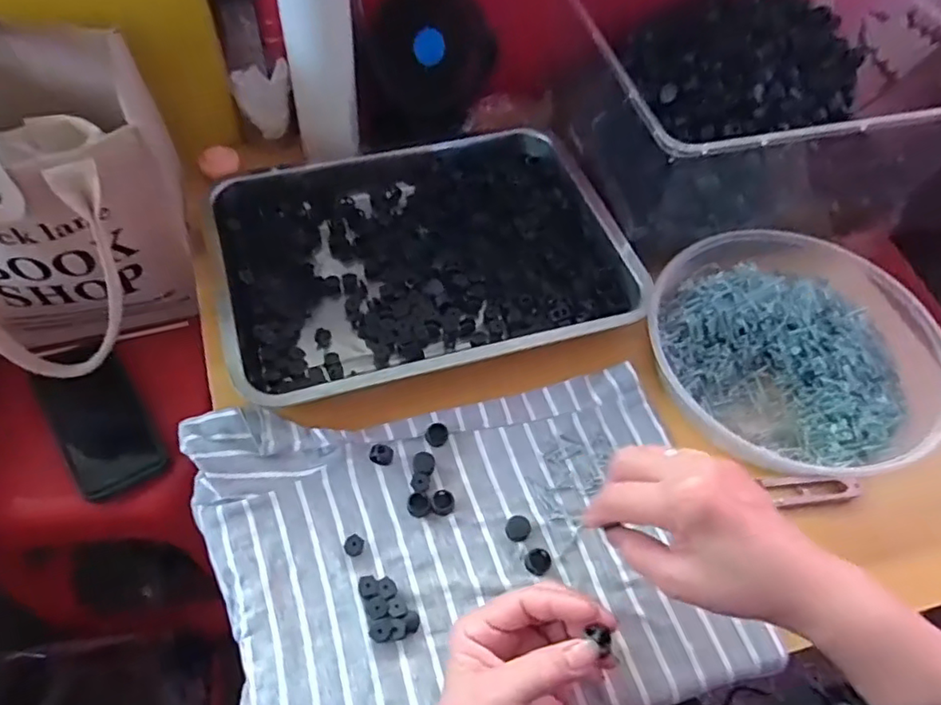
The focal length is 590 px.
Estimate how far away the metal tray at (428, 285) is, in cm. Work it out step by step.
Edge pixels: (222, 342), (631, 244)
True size ≈ 37.3 cm
Size in the image = √((631 − 222)² + (342 − 244)²) = 421 px
Distance from the camera = focal length × true size ÷ size in the image = 590 × 37.3 ÷ 421 = 52.3 cm
